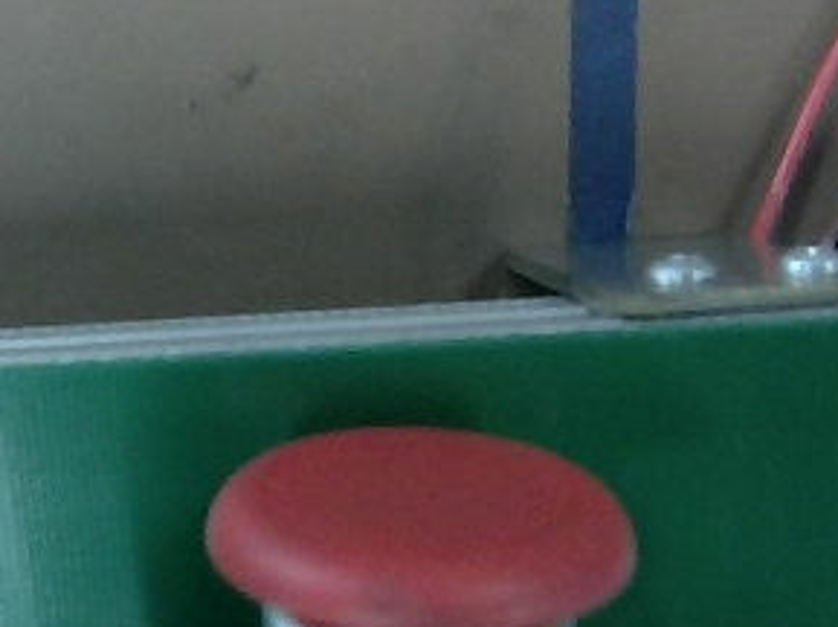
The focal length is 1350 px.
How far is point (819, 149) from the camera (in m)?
0.211
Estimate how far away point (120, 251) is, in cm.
21.6
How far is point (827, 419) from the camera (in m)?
0.147
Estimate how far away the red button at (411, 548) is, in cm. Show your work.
Real span: about 4.1 cm
Opposite edges: (210, 548), (633, 548)
Span in pixels = 633 - 210 = 423 px
Distance = focal length * real span / span in pixels = 1350 * 4.1 / 423 = 13.1 cm
